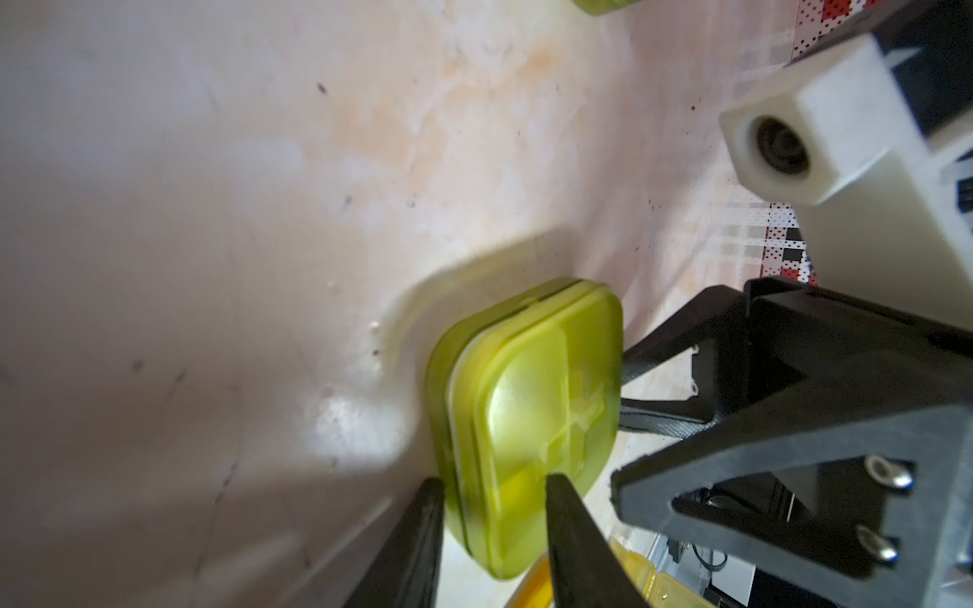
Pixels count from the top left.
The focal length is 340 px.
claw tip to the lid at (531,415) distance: 1.0 inches.
